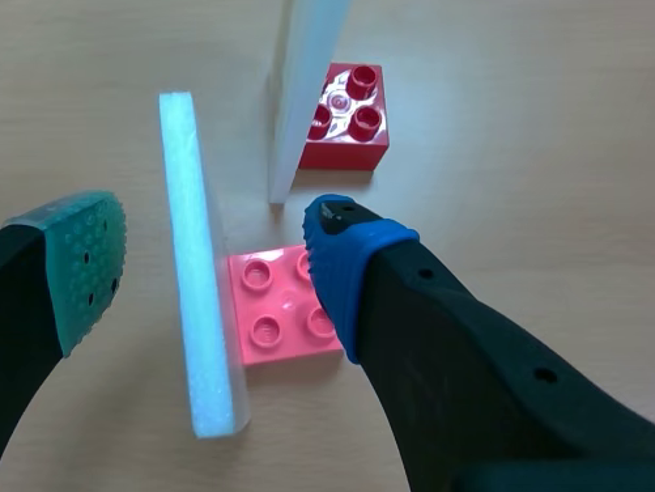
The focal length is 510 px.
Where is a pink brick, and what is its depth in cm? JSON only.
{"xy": [280, 310], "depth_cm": 15.6}
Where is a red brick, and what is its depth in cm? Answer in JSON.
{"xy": [352, 122], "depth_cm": 16.6}
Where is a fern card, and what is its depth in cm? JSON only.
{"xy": [319, 33], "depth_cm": 9.2}
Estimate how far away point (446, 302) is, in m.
0.065
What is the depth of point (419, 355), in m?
0.069
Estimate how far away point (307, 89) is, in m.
0.108
